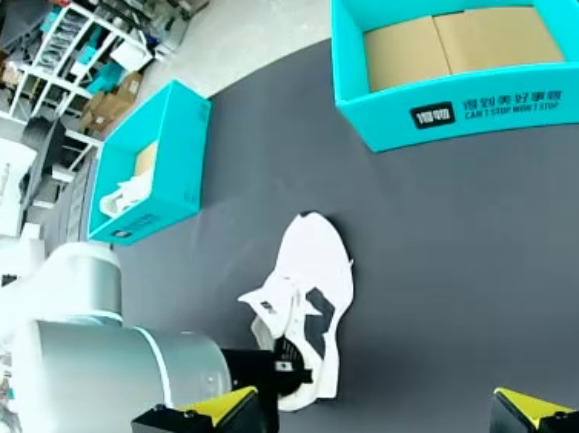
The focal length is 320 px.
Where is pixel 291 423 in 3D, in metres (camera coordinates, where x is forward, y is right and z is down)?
(0.468, -0.016, 0.343)

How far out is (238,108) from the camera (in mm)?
725

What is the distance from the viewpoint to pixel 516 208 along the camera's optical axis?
358 mm

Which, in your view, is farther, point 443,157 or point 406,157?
point 406,157

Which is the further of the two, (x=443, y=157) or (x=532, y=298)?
(x=443, y=157)

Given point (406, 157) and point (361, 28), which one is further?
point (361, 28)

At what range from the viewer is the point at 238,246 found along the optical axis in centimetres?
61.1

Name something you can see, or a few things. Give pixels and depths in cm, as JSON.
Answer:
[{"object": "shoe", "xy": [304, 301], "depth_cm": 43.3}, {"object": "shoebox", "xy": [476, 52], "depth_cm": 44.1}]

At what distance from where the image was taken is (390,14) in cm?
52.6

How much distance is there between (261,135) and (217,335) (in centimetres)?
40.3

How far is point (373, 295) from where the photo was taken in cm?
44.2

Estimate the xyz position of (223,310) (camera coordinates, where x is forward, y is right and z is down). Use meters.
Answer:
(0.600, -0.134, 0.175)

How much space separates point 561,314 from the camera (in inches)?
11.38

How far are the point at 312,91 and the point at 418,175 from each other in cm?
28.9

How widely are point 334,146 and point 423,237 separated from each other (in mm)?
223

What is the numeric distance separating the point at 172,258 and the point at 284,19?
6.744 feet

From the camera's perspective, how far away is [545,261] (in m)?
0.319

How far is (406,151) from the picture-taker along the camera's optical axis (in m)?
0.470
